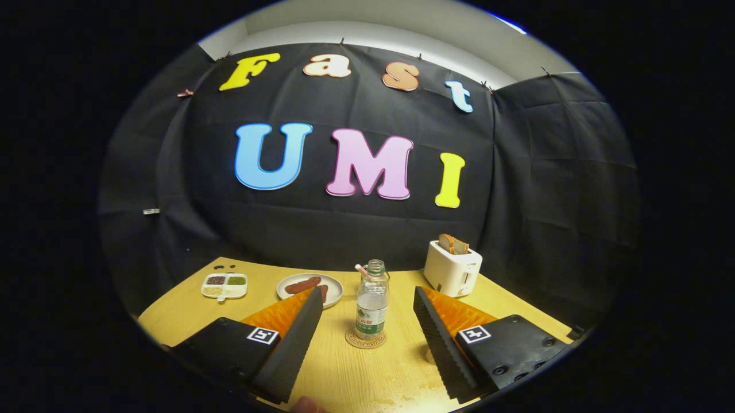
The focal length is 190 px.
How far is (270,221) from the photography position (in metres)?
0.621

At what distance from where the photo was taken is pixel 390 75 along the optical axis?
673 millimetres

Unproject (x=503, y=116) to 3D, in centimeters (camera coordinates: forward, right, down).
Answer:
(86.3, 87.7, -75.4)

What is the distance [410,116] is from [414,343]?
36.86 inches

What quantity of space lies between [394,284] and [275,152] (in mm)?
682

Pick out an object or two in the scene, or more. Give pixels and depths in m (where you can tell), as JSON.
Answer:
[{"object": "table", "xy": [344, 373]}, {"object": "coaster", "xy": [365, 339], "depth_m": 0.305}, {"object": "small divided dish", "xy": [224, 285], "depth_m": 0.381}, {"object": "plate", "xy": [334, 292], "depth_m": 0.496}, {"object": "toaster", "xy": [452, 268], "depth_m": 0.478}, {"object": "bottle", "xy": [371, 302], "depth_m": 0.301}]

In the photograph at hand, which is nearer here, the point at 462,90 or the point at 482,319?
the point at 482,319

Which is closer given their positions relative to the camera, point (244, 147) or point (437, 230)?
point (244, 147)

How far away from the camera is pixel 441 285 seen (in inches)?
19.86

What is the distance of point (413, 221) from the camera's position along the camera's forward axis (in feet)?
2.555

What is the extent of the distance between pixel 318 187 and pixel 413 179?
0.383 metres

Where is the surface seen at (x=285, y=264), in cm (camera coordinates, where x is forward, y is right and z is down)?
(65.8, -34.2, 22.4)

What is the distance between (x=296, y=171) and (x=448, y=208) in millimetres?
685

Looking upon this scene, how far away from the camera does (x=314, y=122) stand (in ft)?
2.036

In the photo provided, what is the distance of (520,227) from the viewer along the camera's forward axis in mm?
811

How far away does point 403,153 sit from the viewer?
73.3 cm

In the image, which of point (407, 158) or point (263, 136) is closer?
point (263, 136)

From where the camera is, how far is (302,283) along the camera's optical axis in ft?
1.680
